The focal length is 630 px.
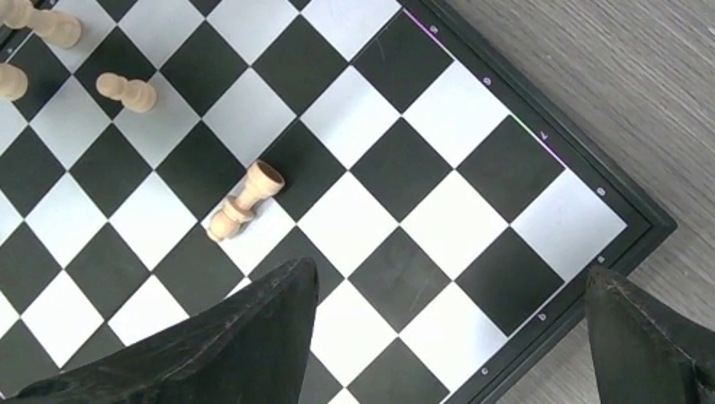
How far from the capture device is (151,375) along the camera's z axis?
0.279 feet

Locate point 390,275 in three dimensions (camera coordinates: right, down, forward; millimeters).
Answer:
(16, 34, 288)

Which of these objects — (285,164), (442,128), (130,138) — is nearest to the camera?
(442,128)

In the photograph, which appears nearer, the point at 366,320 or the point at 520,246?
the point at 520,246

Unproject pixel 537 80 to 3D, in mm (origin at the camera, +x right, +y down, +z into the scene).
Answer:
(86, -58, 291)

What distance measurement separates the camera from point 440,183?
0.28 m

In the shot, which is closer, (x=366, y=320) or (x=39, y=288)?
(x=366, y=320)

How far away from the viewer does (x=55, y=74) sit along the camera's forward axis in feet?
1.17

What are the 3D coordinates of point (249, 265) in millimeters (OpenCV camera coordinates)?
(-50, 31, 311)

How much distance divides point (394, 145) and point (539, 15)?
3.73 inches

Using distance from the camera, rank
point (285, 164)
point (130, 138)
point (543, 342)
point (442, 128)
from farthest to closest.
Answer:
point (130, 138) > point (285, 164) > point (442, 128) > point (543, 342)

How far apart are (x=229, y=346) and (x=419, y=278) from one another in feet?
0.62

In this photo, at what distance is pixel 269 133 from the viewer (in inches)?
12.27

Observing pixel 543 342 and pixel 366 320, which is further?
pixel 366 320

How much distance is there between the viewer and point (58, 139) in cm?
35.1

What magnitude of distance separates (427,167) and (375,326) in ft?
0.25

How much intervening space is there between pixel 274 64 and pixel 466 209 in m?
0.12

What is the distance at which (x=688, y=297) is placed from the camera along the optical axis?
26.2 cm

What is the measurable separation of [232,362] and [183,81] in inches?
9.91

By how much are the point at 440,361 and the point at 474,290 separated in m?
0.04

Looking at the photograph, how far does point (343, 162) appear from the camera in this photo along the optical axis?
0.30m

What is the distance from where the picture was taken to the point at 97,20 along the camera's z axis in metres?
0.35

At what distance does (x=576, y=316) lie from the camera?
25.9cm
